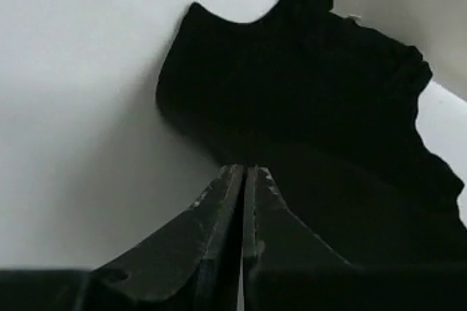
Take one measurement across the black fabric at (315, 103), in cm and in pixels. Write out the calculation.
Actual span ~ 40.5 cm
Endpoints: (189, 7), (457, 211)
Apparent span = sqrt((457 - 189)**2 + (211 - 7)**2) = 337 px
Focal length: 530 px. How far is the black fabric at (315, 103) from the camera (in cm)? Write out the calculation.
Depth = focal length * actual span / apparent span = 530 * 40.5 / 337 = 63.7 cm
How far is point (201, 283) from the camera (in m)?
0.07
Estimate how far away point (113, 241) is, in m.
0.39
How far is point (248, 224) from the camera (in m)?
0.10
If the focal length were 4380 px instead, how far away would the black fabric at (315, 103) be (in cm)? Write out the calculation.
Depth = focal length * actual span / apparent span = 4380 * 40.5 / 337 = 526.4 cm
